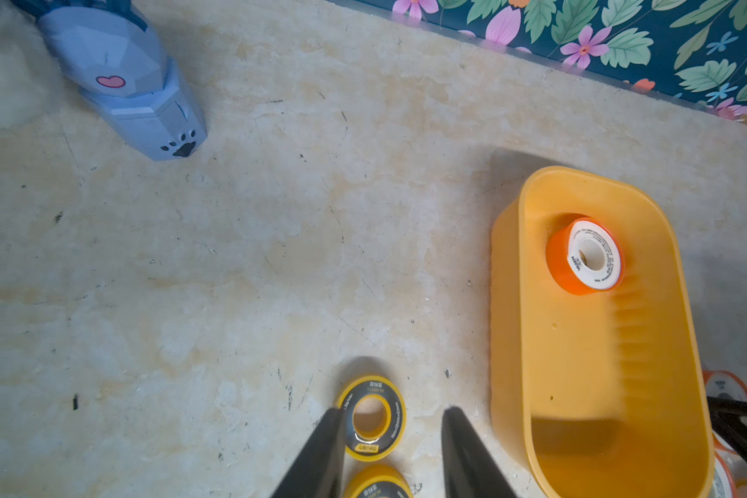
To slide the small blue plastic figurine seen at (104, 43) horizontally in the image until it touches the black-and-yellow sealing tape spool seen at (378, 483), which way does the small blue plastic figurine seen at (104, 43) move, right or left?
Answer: right
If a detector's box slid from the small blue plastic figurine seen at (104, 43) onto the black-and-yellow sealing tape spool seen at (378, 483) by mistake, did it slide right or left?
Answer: right
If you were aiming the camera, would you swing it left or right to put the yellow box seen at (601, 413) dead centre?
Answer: right
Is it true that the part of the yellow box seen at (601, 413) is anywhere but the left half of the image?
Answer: yes
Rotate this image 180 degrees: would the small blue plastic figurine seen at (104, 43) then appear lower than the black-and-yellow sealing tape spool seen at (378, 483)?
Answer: yes
